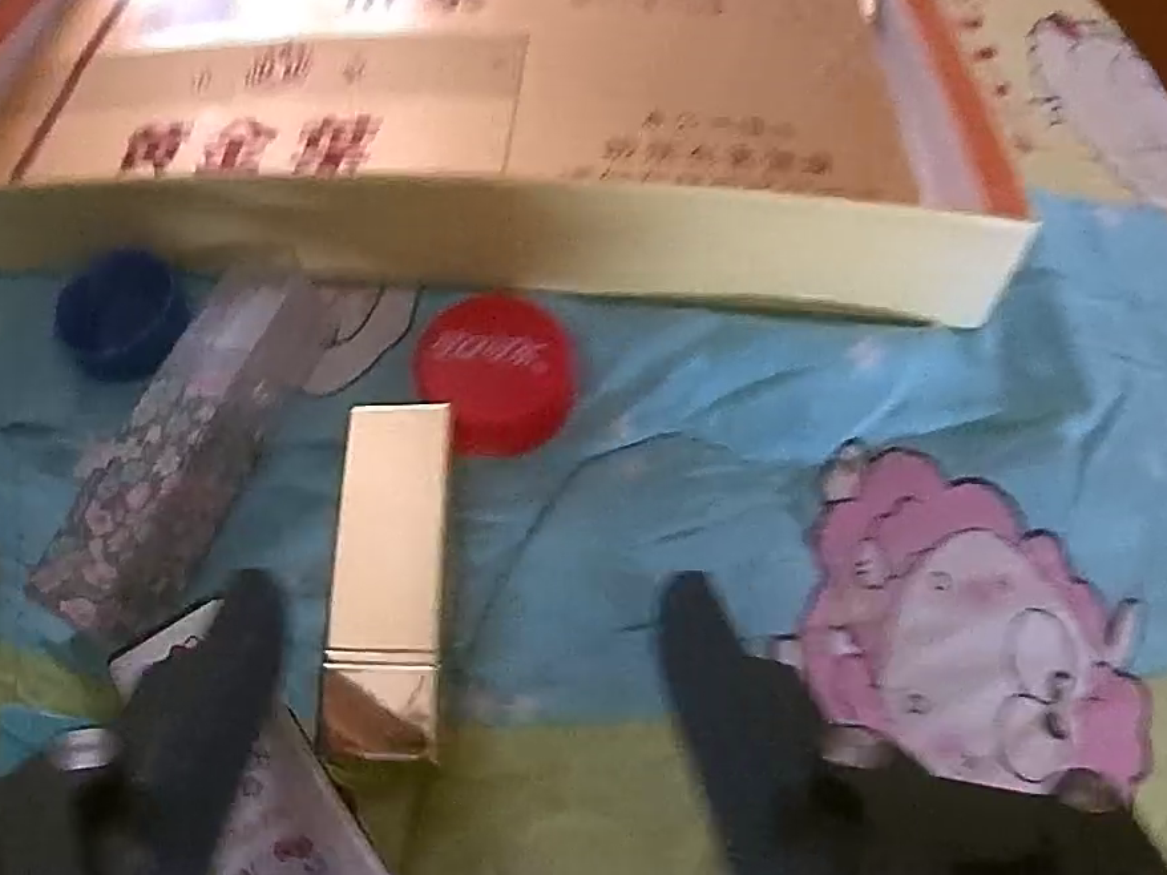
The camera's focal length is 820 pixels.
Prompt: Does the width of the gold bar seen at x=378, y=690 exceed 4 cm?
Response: No

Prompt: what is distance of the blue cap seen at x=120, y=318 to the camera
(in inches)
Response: Approximately 6.7 in

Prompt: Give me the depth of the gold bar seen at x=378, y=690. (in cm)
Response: Approximately 11.2 cm

